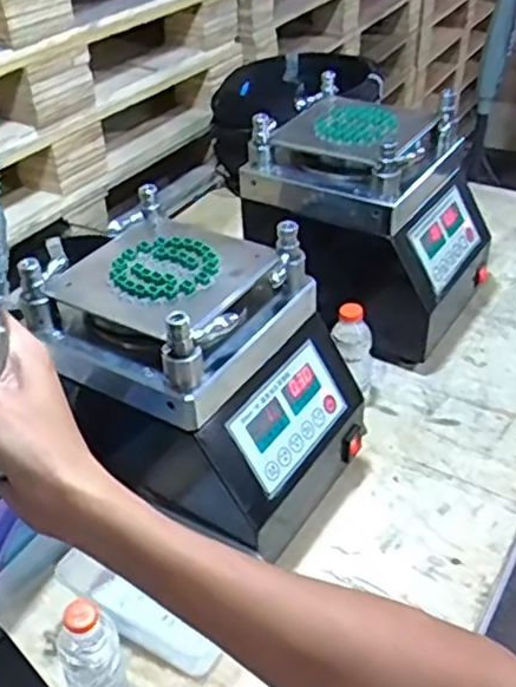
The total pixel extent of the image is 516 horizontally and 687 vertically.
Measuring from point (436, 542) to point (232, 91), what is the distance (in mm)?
963

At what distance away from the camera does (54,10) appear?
1120 mm

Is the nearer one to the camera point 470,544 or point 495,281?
point 470,544

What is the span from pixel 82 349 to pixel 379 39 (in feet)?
6.294

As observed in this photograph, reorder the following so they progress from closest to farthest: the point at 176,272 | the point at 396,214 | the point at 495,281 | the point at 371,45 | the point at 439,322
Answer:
the point at 176,272
the point at 396,214
the point at 439,322
the point at 495,281
the point at 371,45

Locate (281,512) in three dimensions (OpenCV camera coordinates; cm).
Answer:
(2.5, 18.3, 78.8)

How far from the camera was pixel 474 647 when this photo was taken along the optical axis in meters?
0.385

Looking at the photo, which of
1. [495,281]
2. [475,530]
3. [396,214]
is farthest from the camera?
[495,281]

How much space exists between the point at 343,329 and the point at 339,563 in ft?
0.929

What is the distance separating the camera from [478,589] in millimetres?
732

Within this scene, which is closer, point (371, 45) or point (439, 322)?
point (439, 322)

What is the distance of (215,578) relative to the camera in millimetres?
379

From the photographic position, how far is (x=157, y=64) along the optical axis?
1.393 metres

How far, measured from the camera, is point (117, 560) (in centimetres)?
40.0

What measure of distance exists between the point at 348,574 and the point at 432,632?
0.372 metres

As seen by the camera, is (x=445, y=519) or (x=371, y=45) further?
(x=371, y=45)

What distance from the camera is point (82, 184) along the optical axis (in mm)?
1278

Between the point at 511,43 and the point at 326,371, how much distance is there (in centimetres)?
178.0

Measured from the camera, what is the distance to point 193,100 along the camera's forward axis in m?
1.567

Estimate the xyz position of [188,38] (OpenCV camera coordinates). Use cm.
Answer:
(-13.7, -59.8, 146.1)

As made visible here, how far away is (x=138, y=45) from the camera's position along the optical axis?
147.9cm

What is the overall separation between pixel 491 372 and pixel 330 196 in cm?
32.4

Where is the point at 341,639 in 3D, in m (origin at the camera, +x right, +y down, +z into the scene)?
(0.043, 0.153, 0.374)
